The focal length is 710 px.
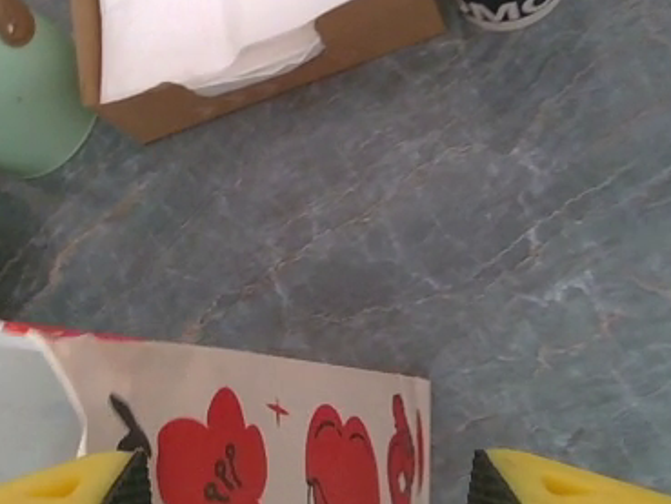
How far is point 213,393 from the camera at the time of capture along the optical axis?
0.14 m

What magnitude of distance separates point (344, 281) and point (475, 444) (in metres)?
0.10

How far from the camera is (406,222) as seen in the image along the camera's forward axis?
1.235 feet

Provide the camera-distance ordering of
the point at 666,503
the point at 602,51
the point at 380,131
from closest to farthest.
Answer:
the point at 666,503
the point at 602,51
the point at 380,131

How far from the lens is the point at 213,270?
1.349 ft

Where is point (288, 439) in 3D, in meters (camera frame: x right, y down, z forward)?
(-0.012, 0.045, 0.173)

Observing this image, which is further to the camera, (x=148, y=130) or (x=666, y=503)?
(x=148, y=130)

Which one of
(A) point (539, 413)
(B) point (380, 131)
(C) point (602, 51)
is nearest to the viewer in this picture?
(A) point (539, 413)

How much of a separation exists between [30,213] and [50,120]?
71mm

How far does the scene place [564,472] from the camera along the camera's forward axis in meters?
0.09

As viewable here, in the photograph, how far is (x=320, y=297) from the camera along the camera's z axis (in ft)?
1.26

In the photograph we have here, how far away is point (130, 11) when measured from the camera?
0.43 meters

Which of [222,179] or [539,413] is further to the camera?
[222,179]

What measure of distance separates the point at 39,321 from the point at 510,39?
331 mm

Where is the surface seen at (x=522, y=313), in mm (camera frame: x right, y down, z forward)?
(89, 29, 345)

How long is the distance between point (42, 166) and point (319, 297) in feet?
0.73

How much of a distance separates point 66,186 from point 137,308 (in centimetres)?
10.8

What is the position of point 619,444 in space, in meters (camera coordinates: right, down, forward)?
(0.123, 0.083, 0.318)

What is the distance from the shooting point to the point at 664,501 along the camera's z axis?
0.253 feet

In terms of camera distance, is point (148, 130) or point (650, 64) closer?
point (650, 64)

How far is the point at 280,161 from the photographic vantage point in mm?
413

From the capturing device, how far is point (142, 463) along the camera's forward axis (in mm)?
92

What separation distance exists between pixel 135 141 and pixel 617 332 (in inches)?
12.11
